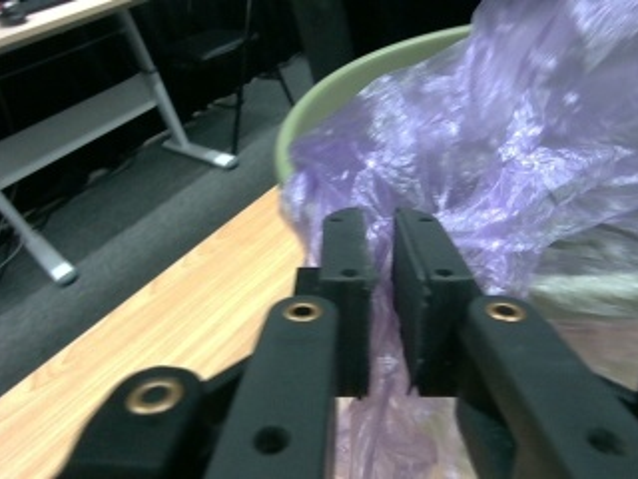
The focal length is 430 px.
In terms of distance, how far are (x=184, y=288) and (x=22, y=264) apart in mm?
1552

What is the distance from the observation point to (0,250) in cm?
169.3

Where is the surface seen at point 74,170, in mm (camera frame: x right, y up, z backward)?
(-1064, 301, -1946)

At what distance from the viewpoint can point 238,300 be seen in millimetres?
402

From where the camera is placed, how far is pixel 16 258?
1.683m

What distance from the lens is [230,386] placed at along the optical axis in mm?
68

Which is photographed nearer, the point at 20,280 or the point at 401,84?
the point at 401,84

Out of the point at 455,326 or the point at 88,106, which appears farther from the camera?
the point at 88,106

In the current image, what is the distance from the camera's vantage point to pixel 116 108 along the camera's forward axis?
1.853 metres

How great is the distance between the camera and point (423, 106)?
190mm

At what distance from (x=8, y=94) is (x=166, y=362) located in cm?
176.3

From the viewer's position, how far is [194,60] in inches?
69.75

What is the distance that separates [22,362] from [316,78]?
49.83 inches

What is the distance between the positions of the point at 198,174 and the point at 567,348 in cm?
194.9

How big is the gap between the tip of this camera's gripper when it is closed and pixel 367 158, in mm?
68

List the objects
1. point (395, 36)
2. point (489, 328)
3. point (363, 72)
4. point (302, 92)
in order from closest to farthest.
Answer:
point (489, 328) → point (363, 72) → point (395, 36) → point (302, 92)

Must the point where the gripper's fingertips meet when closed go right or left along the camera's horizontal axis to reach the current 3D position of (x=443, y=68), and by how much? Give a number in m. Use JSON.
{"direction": "right", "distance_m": 0.044}

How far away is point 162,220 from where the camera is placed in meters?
1.693

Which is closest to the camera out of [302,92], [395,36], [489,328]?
[489,328]

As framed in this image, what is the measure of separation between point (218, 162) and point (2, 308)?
36.37 inches

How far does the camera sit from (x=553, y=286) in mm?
92

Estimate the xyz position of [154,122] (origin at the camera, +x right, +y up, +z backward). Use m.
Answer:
(-0.803, 0.573, -2.165)

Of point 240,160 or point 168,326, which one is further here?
point 240,160

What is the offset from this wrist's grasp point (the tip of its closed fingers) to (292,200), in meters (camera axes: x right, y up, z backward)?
(-0.025, 0.021, -0.034)

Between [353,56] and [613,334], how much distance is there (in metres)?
1.518

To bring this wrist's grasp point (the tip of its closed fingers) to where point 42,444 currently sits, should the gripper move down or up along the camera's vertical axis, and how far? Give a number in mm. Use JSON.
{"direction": "down", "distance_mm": 145}

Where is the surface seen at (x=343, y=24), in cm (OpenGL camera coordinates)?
(8.2, 69.0, -138.6)
